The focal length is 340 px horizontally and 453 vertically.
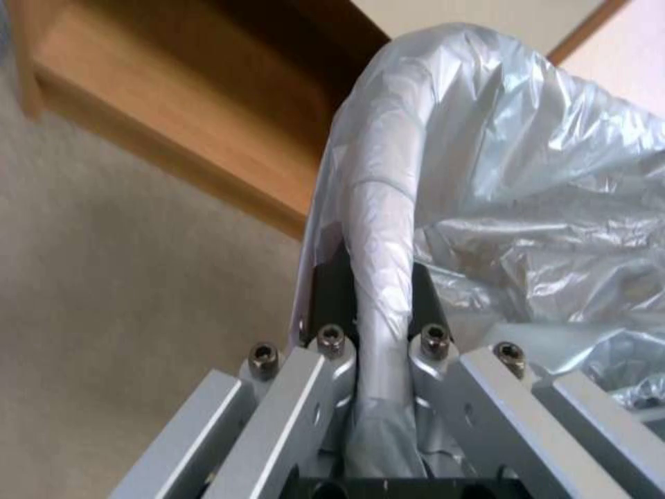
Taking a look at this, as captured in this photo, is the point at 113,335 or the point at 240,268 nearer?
the point at 113,335

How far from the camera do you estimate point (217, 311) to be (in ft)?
1.337

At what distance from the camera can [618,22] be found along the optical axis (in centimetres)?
25.4

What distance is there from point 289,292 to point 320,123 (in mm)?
194

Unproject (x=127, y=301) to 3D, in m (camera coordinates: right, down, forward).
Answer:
(-0.216, 0.041, 0.356)

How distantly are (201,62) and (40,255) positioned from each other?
9.17 inches

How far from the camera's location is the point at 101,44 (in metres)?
0.349

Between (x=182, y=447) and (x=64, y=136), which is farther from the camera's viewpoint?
(x=64, y=136)

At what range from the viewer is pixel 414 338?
0.100 m

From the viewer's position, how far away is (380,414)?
0.301ft

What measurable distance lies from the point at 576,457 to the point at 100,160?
45.4cm

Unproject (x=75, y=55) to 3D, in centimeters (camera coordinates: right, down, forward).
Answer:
(-25.3, -14.4, 33.0)

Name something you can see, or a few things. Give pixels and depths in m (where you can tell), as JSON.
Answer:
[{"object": "crinkly grey bag", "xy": [526, 180]}, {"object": "table", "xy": [180, 118], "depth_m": 0.378}]

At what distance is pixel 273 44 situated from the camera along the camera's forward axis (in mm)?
501

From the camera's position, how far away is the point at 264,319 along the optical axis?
0.441 metres

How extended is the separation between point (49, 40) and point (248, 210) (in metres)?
0.238

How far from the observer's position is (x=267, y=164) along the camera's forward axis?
43.1cm

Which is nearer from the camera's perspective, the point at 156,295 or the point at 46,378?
the point at 46,378
